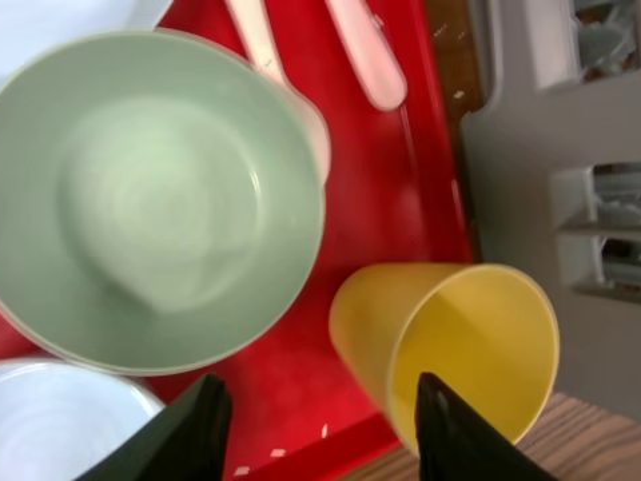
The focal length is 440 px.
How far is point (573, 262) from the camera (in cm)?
20.5
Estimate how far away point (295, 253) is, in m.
0.167
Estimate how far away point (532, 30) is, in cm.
19.1
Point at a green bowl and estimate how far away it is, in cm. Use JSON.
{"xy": [140, 195], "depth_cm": 18.4}
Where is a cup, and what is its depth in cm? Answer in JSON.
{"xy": [454, 321], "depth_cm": 20.5}
